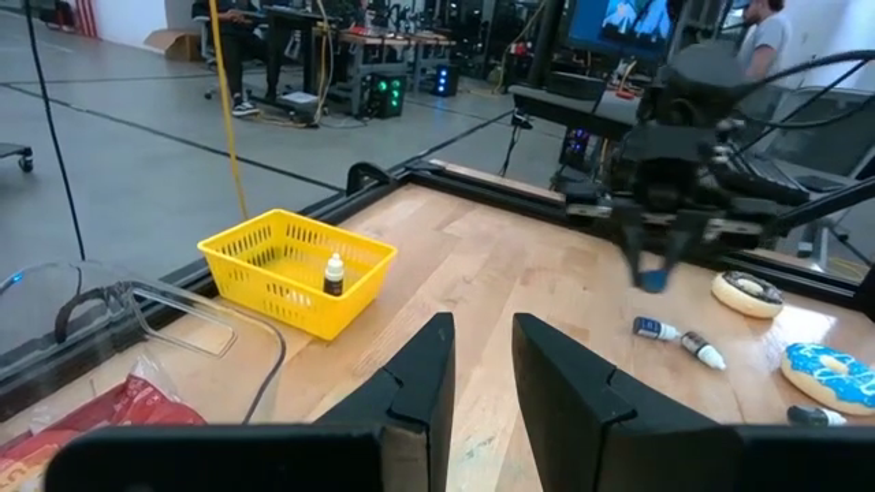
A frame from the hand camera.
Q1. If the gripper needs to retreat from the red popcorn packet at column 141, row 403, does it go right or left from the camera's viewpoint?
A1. Right.

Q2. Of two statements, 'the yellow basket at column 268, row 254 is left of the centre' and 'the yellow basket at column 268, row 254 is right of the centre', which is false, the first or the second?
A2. The second.

